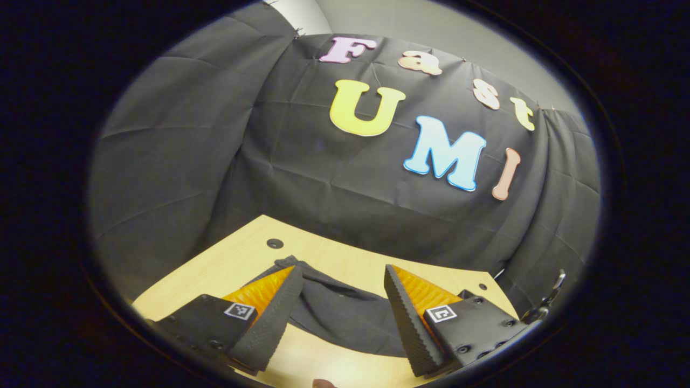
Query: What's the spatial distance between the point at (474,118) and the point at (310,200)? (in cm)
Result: Around 103.6 cm.
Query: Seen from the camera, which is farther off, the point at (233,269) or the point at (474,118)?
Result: Probably the point at (474,118).
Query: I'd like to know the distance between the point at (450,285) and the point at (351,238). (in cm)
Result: 54.4 cm or so.
